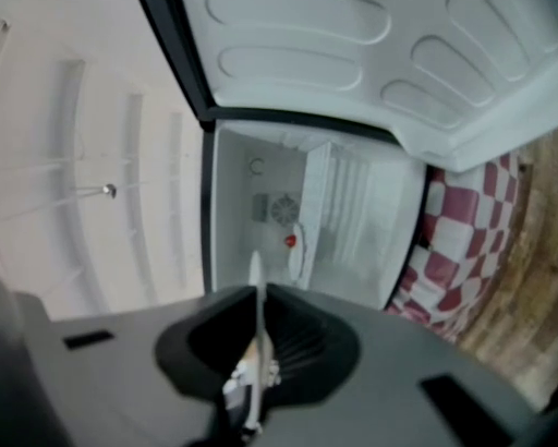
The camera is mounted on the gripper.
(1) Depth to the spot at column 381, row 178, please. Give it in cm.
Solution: 40.5 centimeters
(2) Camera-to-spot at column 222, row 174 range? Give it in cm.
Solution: 27.0 centimeters
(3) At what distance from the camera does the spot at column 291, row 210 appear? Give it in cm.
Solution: 47.8 centimeters
